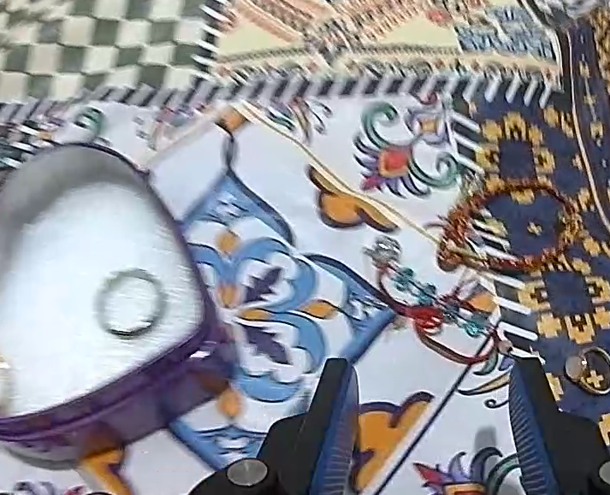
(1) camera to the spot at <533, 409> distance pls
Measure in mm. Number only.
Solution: 85
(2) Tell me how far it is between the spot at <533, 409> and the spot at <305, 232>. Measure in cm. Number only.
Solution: 11.9
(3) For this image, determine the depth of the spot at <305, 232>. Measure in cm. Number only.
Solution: 19.1
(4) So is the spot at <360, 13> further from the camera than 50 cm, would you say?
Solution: no
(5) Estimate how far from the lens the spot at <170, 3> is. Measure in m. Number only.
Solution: 0.236
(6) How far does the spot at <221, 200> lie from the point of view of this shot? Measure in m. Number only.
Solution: 0.197
